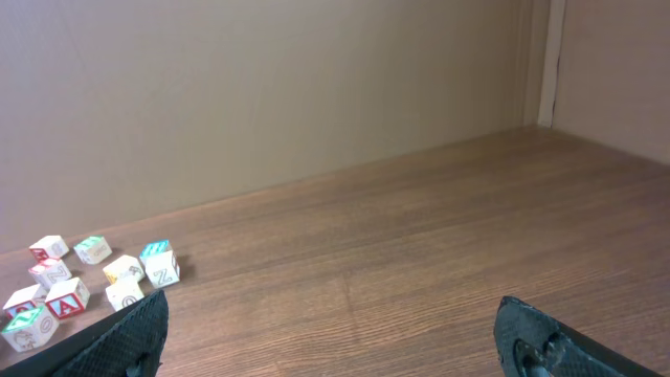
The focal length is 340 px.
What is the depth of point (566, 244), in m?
0.367
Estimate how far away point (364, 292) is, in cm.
35.4
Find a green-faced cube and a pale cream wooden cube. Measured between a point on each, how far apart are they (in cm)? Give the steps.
Green-faced cube: at (91, 249), depth ≈ 49.0 cm
Pale cream wooden cube: at (124, 293), depth ≈ 37.8 cm
Gap in the image plane ≈ 12.0 cm
Depth gap = 49.0 - 37.8 = 11.2 cm
Straight-line distance = √(gap in the image plane² + depth gap²) = √(12.0² + 11.2²) = 16.4 cm
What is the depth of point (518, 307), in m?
0.084
